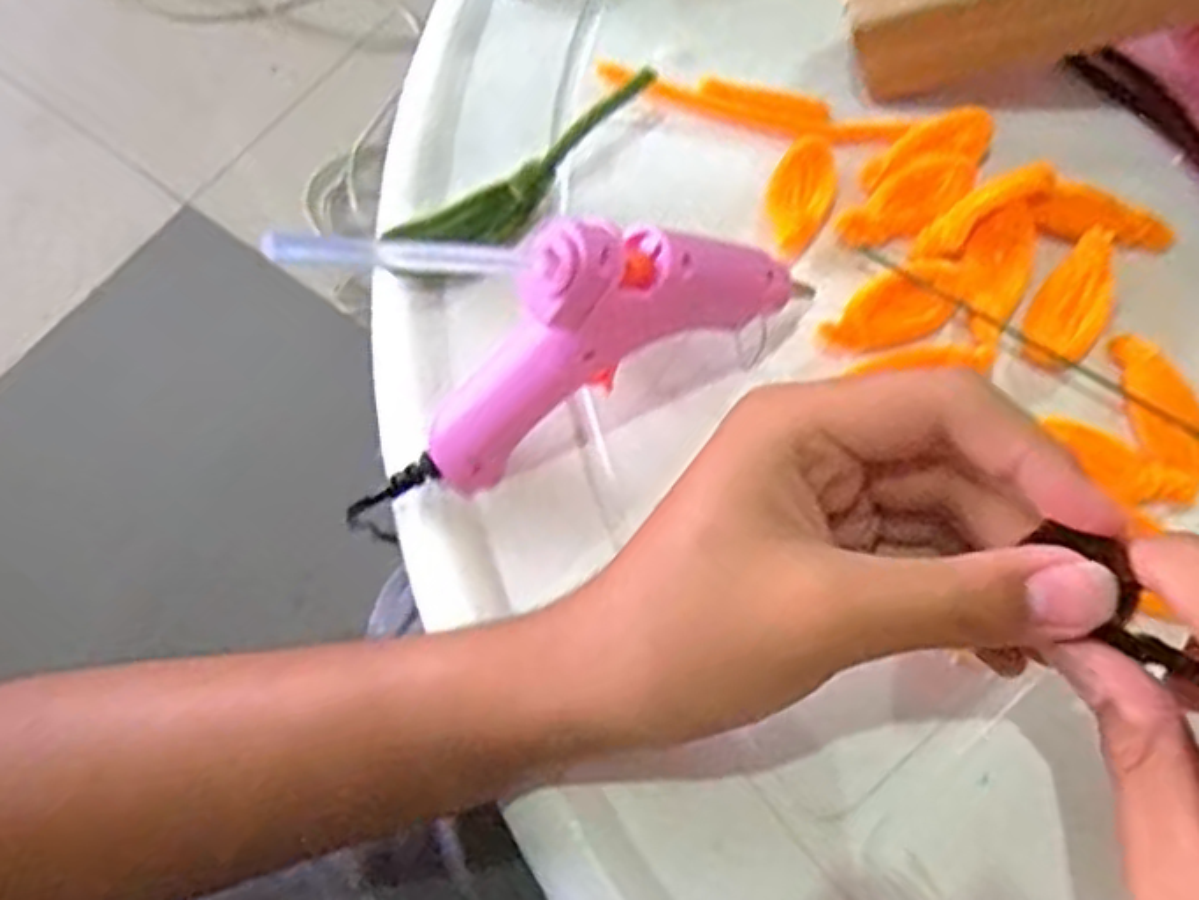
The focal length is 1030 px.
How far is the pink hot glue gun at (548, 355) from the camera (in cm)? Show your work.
Edges: (261, 242), (810, 295)
Real size ~ 16.6 cm
Apparent size = sqrt((810 - 261)**2 + (295 - 242)**2) = 552 px
Depth = focal length * real size / apparent size = 1030 * 16.6 / 552 = 31.0 cm
